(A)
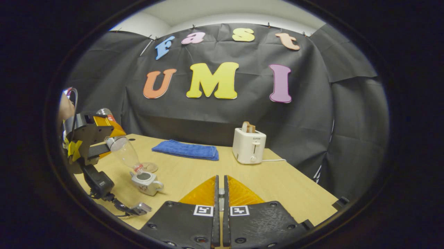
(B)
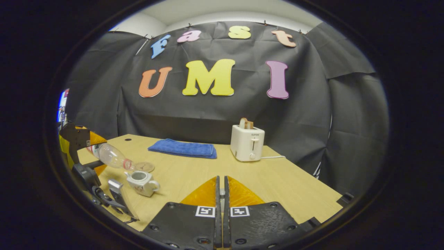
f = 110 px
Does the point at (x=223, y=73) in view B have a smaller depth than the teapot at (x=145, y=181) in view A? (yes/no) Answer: no
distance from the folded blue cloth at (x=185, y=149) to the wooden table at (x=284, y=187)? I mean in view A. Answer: ~48.6 centimeters
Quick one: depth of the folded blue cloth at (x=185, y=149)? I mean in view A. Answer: ~56.5 centimeters
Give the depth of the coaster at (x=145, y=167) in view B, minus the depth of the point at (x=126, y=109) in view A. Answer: -43.1 centimeters
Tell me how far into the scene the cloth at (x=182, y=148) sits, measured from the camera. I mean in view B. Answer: ~55.1 centimeters
